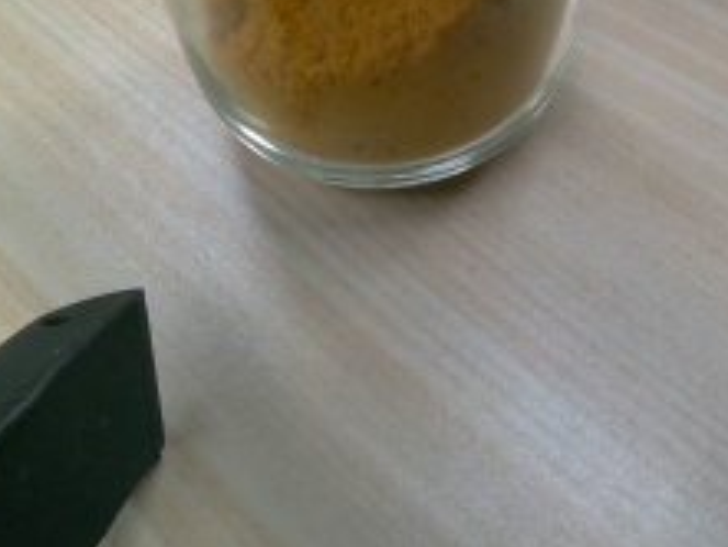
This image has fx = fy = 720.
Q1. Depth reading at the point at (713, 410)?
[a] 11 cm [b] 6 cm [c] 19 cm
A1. [a] 11 cm

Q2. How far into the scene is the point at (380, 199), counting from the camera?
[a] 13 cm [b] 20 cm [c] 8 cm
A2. [a] 13 cm

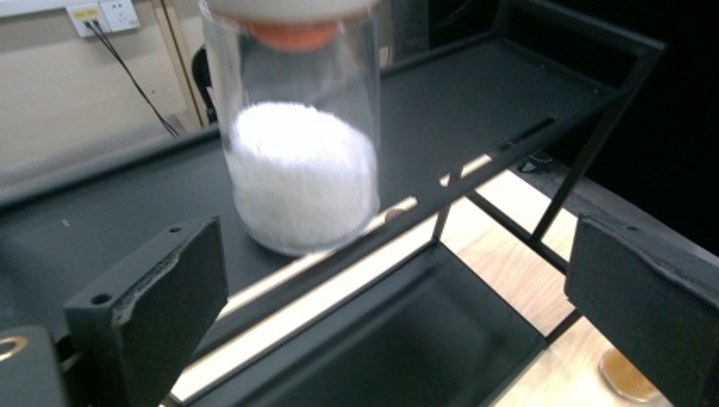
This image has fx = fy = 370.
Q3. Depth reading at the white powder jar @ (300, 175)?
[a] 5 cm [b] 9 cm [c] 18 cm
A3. [c] 18 cm

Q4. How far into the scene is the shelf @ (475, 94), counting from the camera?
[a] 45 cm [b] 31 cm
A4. [b] 31 cm

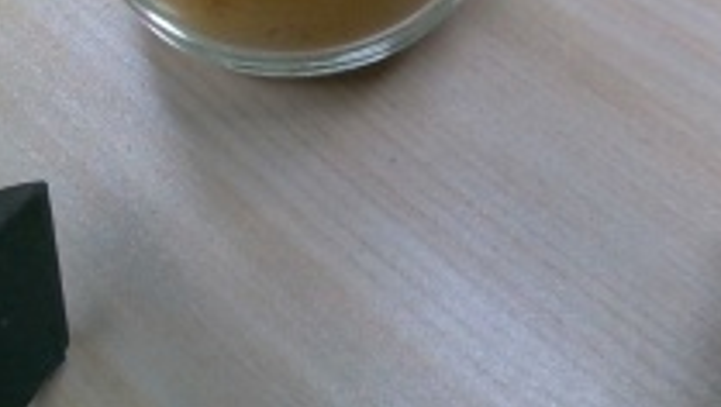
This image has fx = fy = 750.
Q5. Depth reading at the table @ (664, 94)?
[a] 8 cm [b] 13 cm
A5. [b] 13 cm

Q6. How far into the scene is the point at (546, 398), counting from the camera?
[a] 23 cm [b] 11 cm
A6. [b] 11 cm

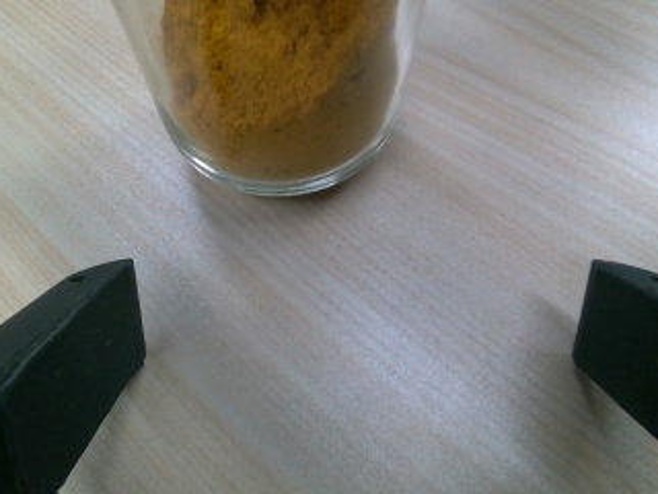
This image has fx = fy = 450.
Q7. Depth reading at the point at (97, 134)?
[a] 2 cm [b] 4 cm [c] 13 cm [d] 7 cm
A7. [c] 13 cm

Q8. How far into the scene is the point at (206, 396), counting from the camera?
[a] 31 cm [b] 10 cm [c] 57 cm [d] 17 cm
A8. [b] 10 cm

